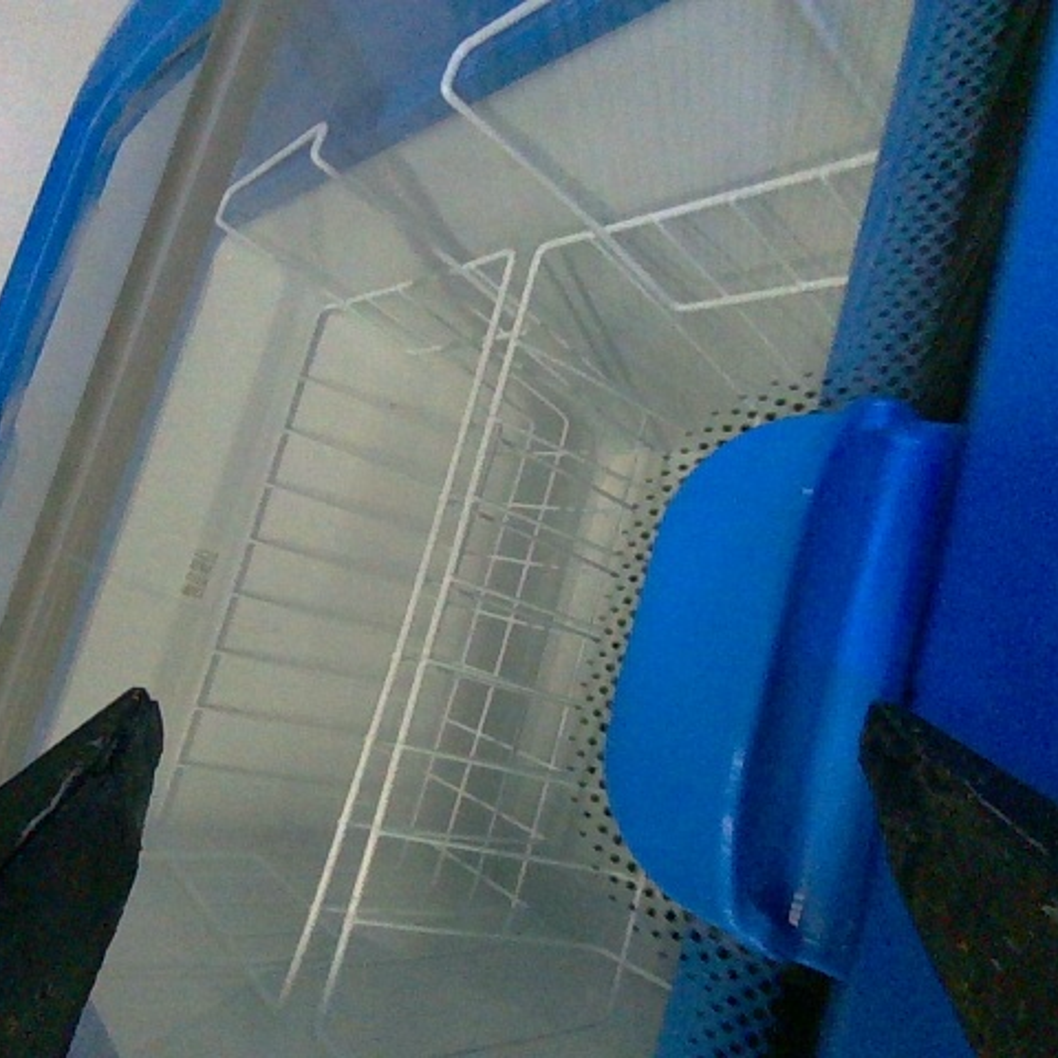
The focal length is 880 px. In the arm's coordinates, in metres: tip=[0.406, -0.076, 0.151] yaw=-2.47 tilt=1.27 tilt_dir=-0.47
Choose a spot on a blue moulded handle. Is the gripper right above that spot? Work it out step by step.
Blue moulded handle: at (761, 682)
Going straight down, the gripper lands at: (682, 775)
Gap right in the picture ≈ 0.014 m
Gap up in the picture ≈ 0.009 m
Picture right, in the arm's axes = (cos(yaw), sin(yaw)) = (cos(-2.47), sin(-2.47)) = (-0.783, -0.622)
Picture up, in the arm's axes = (-sin(yaw), cos(yaw)) = (0.622, -0.783)
Move = gap right * picture right + gap up * picture up = 0.014 * (-0.783, -0.622) + 0.009 * (0.622, -0.783) = (-0.005, -0.016) m
Goal = tip + move = (0.406, -0.076) + (-0.005, -0.016) = (0.401, -0.092) m
Distance to move = sqrt((-0.005)^2 + (-0.016)^2) = 0.017 m
Lined up (within 0.02 m)? 0.017 < 0.02, so yes
